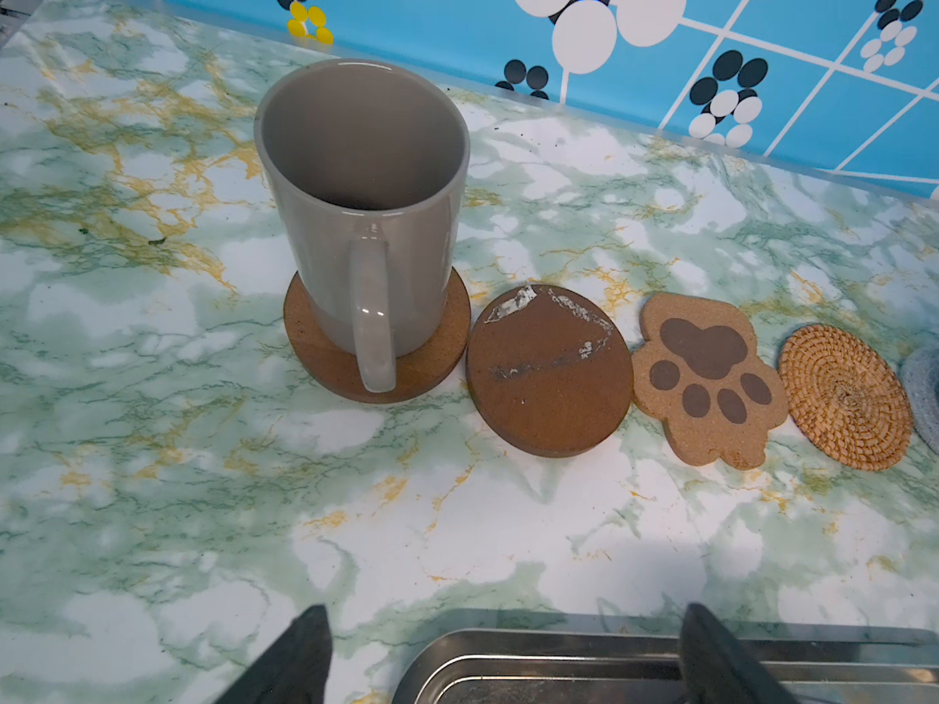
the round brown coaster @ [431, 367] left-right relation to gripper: left
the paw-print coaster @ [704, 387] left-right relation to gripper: right
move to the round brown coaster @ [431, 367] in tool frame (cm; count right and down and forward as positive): [-3.9, 2.9, 17.8]
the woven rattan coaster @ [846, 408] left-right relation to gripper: right
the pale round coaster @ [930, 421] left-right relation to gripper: right
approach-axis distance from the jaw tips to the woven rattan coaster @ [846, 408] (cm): 21.5
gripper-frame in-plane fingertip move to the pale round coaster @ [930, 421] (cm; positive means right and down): [32.2, 9.5]
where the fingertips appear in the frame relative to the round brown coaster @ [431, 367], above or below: below
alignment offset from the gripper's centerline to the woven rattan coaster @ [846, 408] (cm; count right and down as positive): [25.2, 8.2]
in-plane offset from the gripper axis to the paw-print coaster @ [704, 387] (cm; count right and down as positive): [14.0, 5.9]
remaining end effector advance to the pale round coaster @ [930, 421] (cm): 21.8
